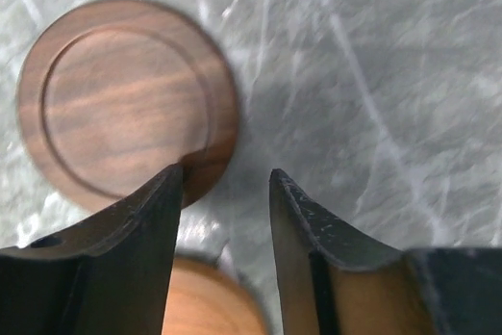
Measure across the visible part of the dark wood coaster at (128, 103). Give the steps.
Actual size ≈ 9.1 cm
Opposite edges: (17, 111), (239, 96)
Size in the image = √((239 − 17)² + (111 − 96)²) = 223 px
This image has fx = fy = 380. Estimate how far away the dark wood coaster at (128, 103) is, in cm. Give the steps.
Depth = focal length × actual size ÷ size in the image = 380 × 9.1 ÷ 223 = 15.5 cm
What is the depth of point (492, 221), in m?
0.159
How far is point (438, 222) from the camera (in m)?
0.160
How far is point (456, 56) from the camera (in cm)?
14.7
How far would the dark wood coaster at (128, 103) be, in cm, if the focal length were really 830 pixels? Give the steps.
Depth = focal length × actual size ÷ size in the image = 830 × 9.1 ÷ 223 = 33.9 cm
